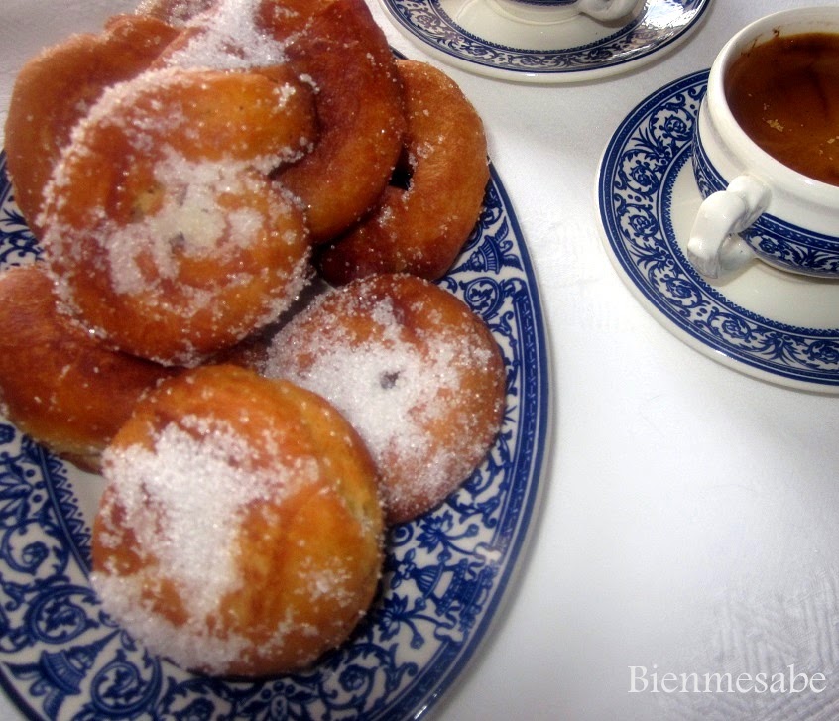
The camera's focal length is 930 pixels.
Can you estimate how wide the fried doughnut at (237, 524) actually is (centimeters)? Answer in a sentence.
The estimated width of the fried doughnut at (237, 524) is 8.1 centimeters.
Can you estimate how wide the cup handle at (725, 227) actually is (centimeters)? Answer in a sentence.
The estimated width of the cup handle at (725, 227) is 2.1 centimeters.
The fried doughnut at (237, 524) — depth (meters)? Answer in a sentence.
The estimated depth of the fried doughnut at (237, 524) from the camera is 0.237 meters.
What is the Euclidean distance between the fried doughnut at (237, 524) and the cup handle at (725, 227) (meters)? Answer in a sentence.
The Euclidean distance from the fried doughnut at (237, 524) to the cup handle at (725, 227) measures 0.165 meters.
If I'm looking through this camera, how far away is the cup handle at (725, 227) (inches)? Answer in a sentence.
The distance between the lens and the cup handle at (725, 227) is 10.9 inches.
